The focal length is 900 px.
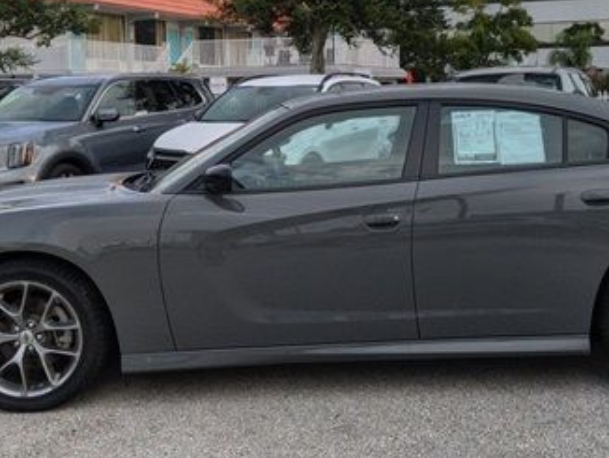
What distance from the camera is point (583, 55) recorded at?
148ft

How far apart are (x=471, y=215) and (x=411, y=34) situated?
65.7 ft

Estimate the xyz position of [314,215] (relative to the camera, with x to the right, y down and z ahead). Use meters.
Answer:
(0.05, -0.06, 4.25)

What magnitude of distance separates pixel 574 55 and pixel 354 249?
44.3 m

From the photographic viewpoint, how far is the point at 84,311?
14.4ft

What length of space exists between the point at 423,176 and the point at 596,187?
0.83 metres

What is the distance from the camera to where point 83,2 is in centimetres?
3216

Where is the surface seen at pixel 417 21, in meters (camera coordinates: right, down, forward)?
(2.99, -5.49, 23.43)

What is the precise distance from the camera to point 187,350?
4.39m

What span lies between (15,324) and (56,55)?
94.5 ft

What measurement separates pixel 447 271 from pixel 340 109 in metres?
0.97

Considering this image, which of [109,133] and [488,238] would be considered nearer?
[488,238]

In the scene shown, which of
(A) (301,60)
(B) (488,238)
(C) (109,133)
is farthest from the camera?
(A) (301,60)

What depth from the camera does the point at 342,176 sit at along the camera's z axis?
434 centimetres

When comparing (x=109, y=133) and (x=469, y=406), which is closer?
(x=469, y=406)

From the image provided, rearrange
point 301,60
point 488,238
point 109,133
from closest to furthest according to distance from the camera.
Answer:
point 488,238 → point 109,133 → point 301,60

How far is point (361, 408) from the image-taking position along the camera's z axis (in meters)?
4.31

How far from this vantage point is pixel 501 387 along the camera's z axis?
448 cm

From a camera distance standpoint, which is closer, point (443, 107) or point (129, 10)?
point (443, 107)

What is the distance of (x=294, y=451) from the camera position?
388cm

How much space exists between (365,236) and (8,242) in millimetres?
1694

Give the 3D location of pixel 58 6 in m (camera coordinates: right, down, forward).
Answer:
(-6.90, -6.28, 25.66)

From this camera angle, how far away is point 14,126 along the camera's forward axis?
34.0ft
